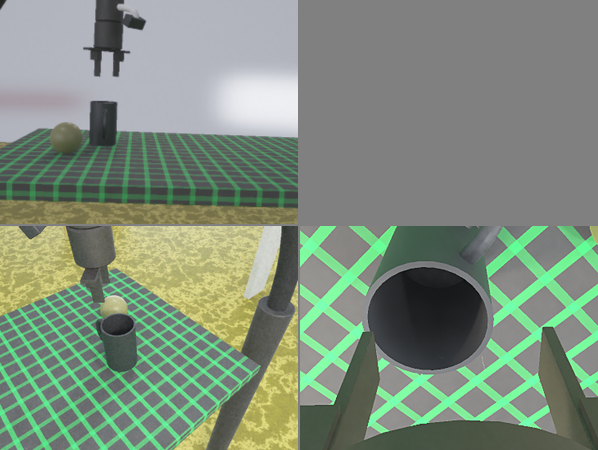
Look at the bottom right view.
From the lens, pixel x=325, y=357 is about 34 cm away.
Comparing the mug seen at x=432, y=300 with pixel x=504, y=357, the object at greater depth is pixel x=504, y=357.
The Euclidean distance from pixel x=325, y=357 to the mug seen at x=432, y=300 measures 12 cm.
